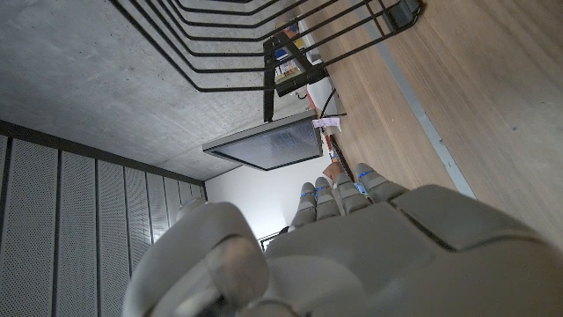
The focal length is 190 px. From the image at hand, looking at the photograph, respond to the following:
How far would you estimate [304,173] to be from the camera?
229.4 cm

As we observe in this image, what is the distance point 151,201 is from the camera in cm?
174.4

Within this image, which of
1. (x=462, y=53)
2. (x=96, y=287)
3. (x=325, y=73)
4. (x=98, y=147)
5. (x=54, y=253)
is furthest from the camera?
(x=98, y=147)

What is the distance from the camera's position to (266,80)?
81.6 cm

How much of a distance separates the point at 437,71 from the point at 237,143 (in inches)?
20.39

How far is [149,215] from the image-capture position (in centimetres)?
167.2

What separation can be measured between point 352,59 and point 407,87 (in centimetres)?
16.5

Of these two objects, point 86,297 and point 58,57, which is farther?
point 86,297

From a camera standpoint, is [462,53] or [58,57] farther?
[58,57]

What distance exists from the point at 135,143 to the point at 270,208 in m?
1.406

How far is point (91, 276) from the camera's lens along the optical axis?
1.158m

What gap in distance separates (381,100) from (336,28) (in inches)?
7.16

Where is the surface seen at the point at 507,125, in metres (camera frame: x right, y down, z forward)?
(0.158, -0.028, 0.137)

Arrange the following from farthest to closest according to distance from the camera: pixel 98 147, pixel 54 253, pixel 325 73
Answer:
pixel 98 147, pixel 54 253, pixel 325 73

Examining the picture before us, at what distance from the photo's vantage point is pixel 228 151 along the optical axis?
0.667 metres

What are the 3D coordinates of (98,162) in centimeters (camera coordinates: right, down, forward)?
(-134.8, -4.0, 143.2)

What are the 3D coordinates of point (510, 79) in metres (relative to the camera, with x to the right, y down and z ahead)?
(0.146, -0.052, 0.125)

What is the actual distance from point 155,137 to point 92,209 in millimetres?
593

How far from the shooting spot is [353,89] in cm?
41.5

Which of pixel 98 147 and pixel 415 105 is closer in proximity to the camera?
pixel 415 105

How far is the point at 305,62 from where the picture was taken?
2.131 feet

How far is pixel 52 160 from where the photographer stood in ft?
3.861

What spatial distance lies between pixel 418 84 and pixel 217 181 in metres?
2.585
